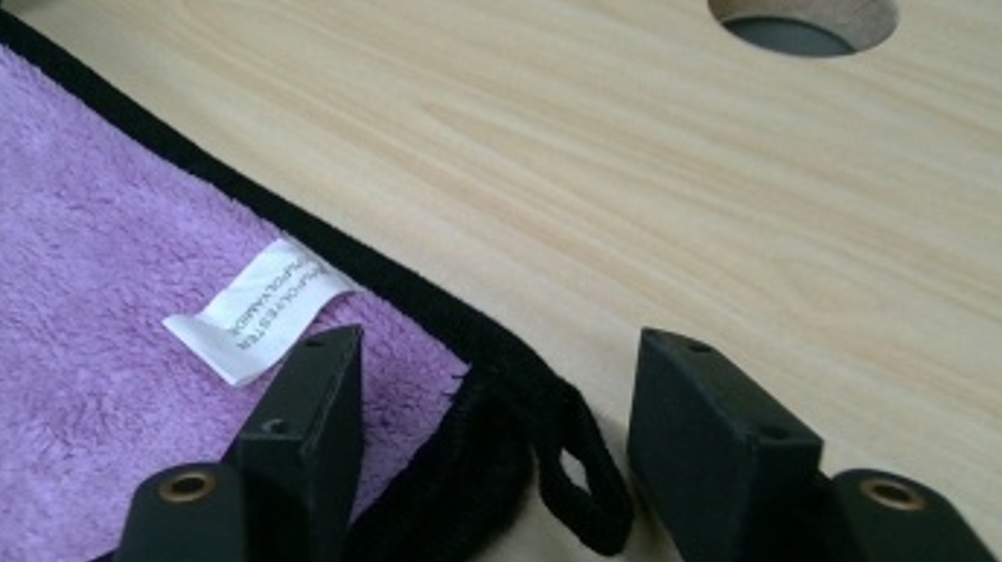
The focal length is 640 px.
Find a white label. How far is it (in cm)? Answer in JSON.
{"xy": [260, 313], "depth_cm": 11.7}
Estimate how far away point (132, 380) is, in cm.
11.5
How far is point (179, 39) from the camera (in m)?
0.193
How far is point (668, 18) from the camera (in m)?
0.180
